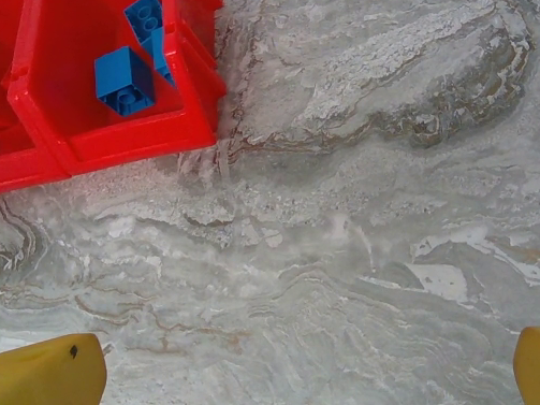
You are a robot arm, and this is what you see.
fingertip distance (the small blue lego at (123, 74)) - 0.294 m
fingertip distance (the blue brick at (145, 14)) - 0.341 m
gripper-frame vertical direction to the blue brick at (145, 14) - up
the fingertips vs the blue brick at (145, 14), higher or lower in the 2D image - lower
